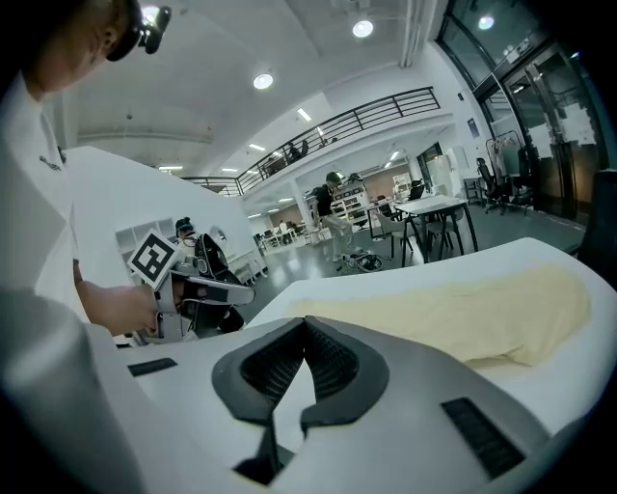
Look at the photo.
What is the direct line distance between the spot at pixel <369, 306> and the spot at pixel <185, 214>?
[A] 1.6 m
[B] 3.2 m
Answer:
B
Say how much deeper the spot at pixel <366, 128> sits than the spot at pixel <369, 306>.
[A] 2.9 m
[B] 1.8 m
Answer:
A
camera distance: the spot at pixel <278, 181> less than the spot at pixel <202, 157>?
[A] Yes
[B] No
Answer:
A
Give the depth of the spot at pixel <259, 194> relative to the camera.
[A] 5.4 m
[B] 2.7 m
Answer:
A
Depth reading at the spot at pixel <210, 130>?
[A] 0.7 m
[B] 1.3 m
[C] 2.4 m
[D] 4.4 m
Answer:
D
